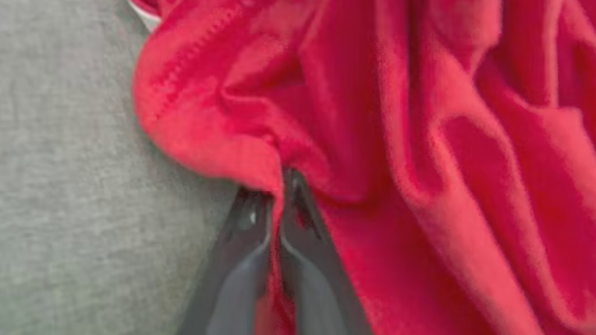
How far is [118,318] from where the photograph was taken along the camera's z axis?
87mm

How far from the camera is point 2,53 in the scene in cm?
9.7

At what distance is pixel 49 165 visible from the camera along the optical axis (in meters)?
0.092

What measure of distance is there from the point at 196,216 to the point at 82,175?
0.100ft

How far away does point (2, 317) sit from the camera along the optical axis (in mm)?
76

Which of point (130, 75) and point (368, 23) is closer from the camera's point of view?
point (368, 23)

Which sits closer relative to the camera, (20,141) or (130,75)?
(20,141)

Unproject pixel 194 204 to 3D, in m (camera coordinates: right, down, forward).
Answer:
(-0.028, 0.010, 0.107)

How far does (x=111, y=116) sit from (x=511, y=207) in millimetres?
99

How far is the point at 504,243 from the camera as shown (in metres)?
0.089

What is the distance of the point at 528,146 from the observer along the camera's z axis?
90 millimetres

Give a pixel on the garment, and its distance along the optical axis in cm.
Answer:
(410,121), 8.5 cm

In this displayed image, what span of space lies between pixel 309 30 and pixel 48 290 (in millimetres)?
82

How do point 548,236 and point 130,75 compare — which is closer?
point 548,236

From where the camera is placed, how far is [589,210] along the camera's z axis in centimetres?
8.8

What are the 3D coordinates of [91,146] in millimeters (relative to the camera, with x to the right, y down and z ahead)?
(-53, -5, 99)

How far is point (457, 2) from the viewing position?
0.248 ft
